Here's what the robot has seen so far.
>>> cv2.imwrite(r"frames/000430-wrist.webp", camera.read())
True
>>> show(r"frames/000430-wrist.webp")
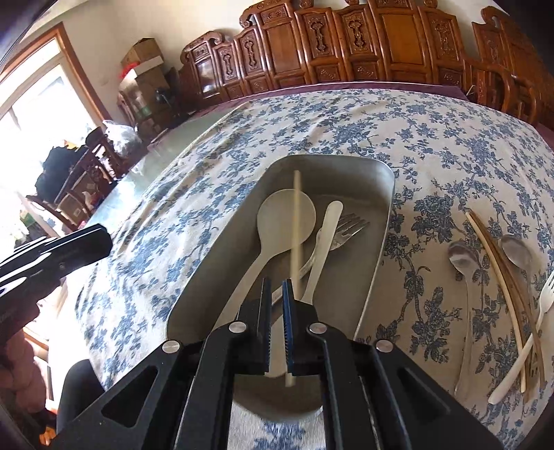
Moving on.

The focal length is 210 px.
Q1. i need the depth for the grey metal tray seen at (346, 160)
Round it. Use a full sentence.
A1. Measured from the camera, the grey metal tray seen at (346, 160) is 19cm away.

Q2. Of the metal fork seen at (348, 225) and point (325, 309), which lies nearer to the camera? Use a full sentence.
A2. Depth-wise, of the metal fork seen at (348, 225) and point (325, 309), the nearer is point (325, 309).

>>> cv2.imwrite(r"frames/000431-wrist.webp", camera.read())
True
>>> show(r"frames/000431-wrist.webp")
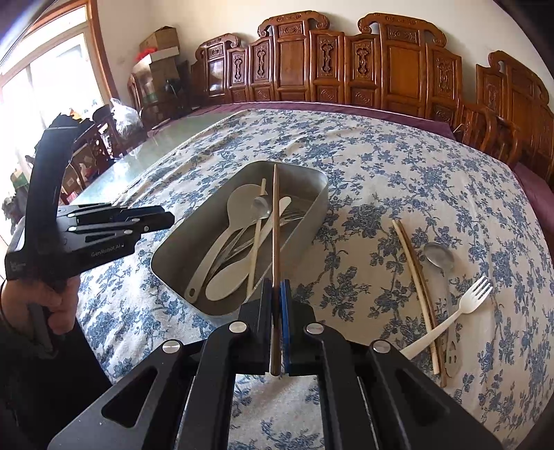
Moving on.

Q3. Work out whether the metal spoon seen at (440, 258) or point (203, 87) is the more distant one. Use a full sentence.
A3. Of the pair the metal spoon seen at (440, 258) and point (203, 87), the one farther out is point (203, 87).

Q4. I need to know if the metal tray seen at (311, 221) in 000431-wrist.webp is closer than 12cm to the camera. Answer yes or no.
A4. no

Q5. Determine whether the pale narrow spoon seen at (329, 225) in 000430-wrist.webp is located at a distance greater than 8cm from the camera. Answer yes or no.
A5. yes

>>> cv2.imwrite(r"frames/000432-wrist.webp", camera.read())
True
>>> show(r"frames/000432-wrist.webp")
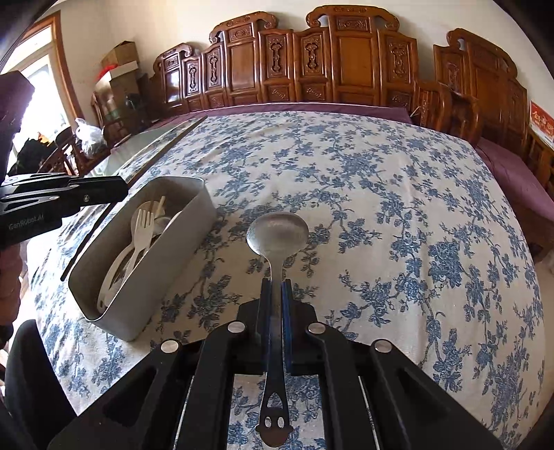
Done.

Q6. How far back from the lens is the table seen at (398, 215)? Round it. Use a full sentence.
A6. The distance between the lens and the table seen at (398, 215) is 23cm.

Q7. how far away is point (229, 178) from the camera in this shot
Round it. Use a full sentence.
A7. The depth of point (229, 178) is 34cm.

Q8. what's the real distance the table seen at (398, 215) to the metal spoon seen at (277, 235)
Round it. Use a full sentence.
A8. A string stretched from the table seen at (398, 215) to the metal spoon seen at (277, 235) would measure 17cm.

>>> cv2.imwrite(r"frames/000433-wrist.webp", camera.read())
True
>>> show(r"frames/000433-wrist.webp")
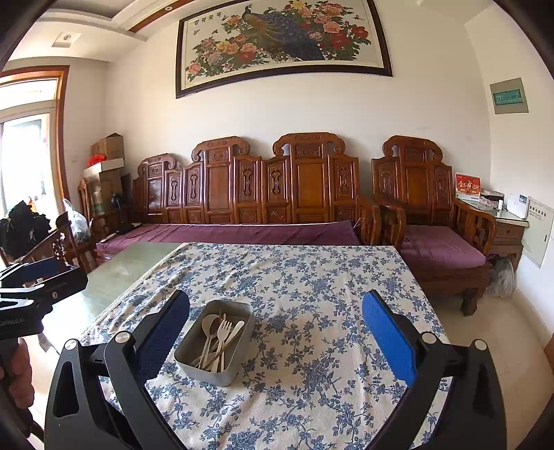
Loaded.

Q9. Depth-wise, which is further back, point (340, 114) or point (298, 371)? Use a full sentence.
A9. Out of point (340, 114) and point (298, 371), the one further from the camera is point (340, 114).

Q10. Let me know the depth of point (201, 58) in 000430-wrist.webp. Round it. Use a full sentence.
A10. The scene depth at point (201, 58) in 000430-wrist.webp is 120cm.

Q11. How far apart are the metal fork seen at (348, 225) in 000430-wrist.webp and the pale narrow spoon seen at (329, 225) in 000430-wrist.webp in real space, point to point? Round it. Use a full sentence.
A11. Measured point to point, the metal fork seen at (348, 225) in 000430-wrist.webp and the pale narrow spoon seen at (329, 225) in 000430-wrist.webp are 3cm apart.

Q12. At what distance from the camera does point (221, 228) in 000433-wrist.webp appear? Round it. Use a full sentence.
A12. Point (221, 228) in 000433-wrist.webp is at a depth of 154cm.

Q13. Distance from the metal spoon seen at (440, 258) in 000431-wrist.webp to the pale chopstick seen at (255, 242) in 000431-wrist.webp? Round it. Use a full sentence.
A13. The pale chopstick seen at (255, 242) in 000431-wrist.webp and the metal spoon seen at (440, 258) in 000431-wrist.webp sit about 23cm from each other.

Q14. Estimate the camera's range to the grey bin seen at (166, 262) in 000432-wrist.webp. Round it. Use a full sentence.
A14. The grey bin seen at (166, 262) in 000432-wrist.webp has a depth from the camera of 20cm.

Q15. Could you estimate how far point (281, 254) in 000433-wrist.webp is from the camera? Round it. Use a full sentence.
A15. Relative to the camera, point (281, 254) in 000433-wrist.webp sits at a depth of 85cm.

